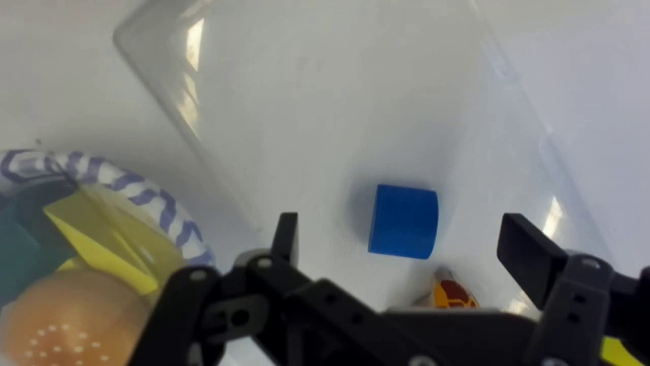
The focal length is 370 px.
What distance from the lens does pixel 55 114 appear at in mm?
187

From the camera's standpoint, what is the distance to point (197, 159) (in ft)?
0.626

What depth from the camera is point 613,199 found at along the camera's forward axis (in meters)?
0.187

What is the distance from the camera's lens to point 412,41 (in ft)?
0.554

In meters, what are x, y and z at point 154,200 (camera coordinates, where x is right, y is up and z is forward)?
(-0.073, -0.007, 0.156)

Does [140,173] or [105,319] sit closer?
[105,319]

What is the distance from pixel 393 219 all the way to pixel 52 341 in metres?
0.162

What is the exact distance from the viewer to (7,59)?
0.180m

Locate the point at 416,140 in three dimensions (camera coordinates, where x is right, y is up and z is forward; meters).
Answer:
(0.043, 0.022, 0.182)

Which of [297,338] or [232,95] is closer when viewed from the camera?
[297,338]

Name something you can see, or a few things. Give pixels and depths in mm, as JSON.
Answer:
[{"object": "blue block", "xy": [403, 222], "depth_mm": 178}, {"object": "container", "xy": [325, 101], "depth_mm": 179}]

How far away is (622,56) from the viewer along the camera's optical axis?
16.6 centimetres

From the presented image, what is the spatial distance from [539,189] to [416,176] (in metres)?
0.062

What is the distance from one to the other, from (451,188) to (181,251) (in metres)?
0.132

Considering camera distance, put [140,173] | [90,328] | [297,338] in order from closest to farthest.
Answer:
[297,338] < [90,328] < [140,173]

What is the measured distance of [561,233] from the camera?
0.635 feet

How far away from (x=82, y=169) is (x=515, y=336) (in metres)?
0.164

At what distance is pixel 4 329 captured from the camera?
0.168 m
